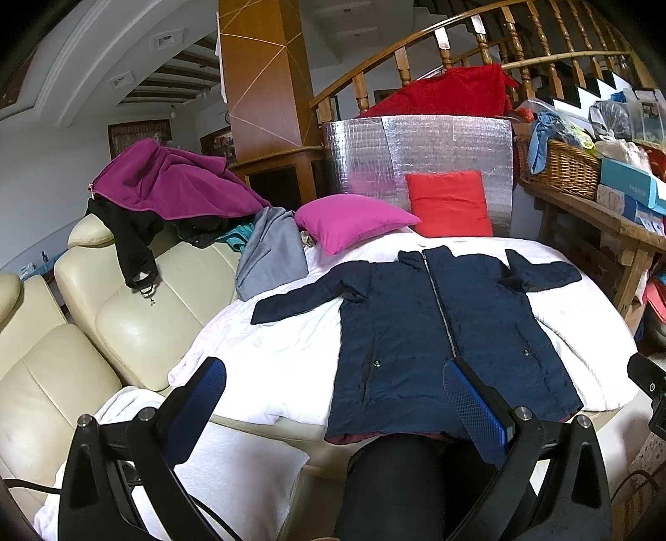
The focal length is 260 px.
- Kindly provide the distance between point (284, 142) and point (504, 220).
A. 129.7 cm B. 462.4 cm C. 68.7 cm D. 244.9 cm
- A
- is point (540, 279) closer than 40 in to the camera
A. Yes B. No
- A
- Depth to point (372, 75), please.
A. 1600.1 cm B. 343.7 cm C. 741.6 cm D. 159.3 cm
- B
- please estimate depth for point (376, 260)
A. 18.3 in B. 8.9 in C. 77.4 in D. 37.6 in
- D
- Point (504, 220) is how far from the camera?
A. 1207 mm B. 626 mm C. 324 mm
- A
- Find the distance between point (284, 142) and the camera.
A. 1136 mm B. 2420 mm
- A
